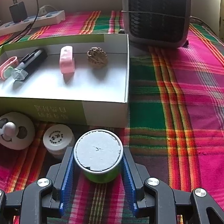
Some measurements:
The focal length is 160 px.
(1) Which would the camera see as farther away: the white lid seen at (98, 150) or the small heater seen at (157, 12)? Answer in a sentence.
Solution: Out of the white lid seen at (98, 150) and the small heater seen at (157, 12), the one further from the camera is the small heater.
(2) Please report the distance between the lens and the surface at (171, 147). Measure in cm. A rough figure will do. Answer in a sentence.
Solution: The camera is separated from the surface at (171, 147) by 14 cm.
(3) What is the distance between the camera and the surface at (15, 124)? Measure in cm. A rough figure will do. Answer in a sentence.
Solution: From the lens, the surface at (15, 124) is about 13 cm away.
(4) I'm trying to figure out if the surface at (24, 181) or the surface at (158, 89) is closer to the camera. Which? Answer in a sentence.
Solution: Of the surface at (24, 181) and the surface at (158, 89), the one in front from the camera's view is the surface at (24, 181).
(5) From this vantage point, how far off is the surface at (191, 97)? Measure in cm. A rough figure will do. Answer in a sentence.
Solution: The depth at the surface at (191, 97) is 18 cm.
